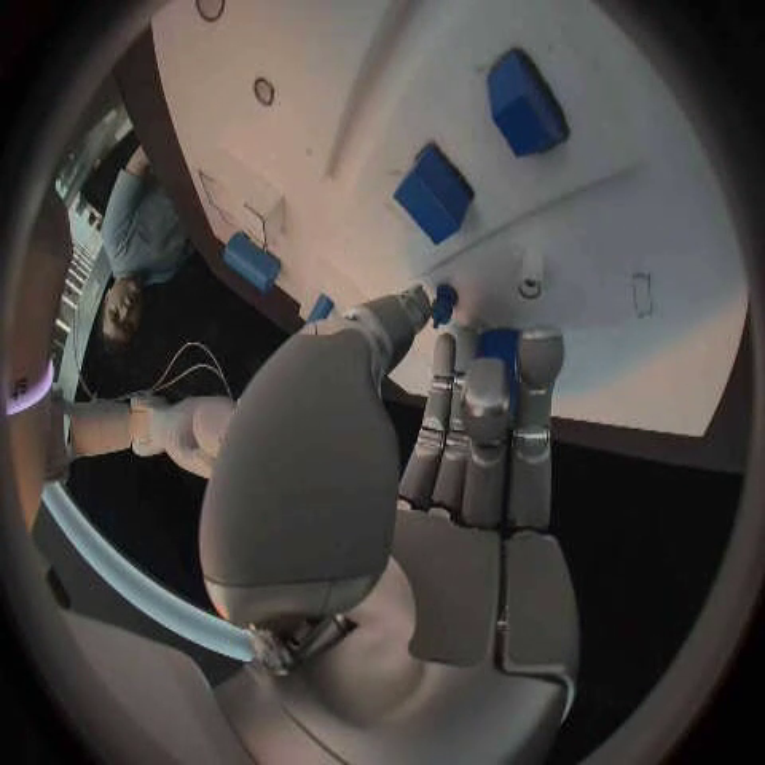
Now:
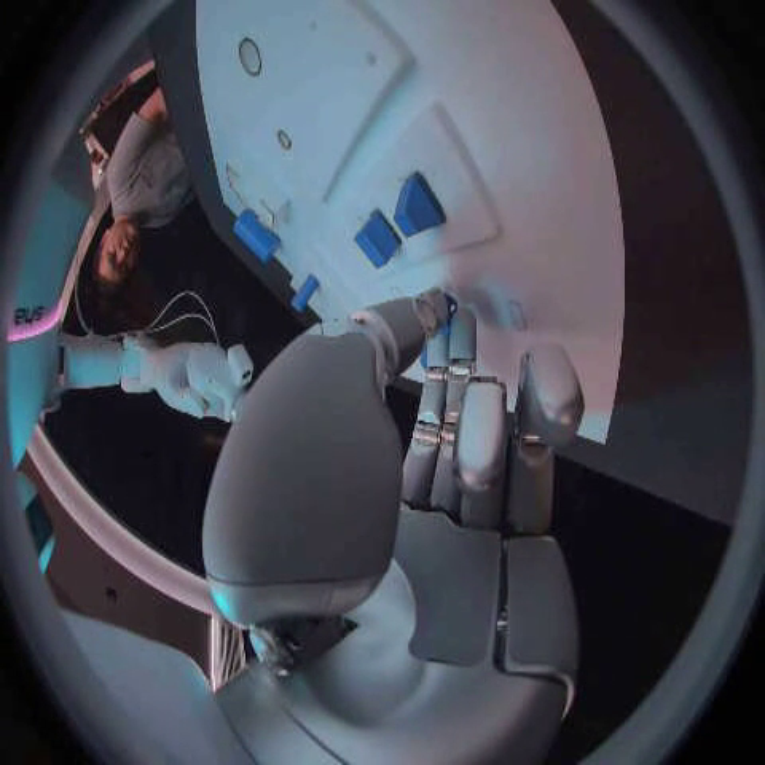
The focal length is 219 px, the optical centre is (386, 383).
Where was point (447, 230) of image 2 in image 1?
[563, 158]
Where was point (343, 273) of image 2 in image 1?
[366, 280]
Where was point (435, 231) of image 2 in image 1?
[541, 164]
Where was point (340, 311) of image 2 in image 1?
hidden
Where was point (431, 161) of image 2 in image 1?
[538, 29]
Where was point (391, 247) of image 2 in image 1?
[460, 203]
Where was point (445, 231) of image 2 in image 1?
[559, 162]
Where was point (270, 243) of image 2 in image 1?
[268, 267]
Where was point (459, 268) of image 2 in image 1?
[567, 230]
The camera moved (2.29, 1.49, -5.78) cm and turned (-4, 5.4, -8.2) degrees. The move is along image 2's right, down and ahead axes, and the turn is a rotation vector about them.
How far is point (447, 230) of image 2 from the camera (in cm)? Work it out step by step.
Match in image 1: (563, 158)
Lens distortion: too large to triangulate
Depth: about 9.4 cm
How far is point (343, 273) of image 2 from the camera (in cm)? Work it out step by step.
Match in image 1: (366, 280)
Lens distortion: too large to triangulate
Depth: about 20.1 cm
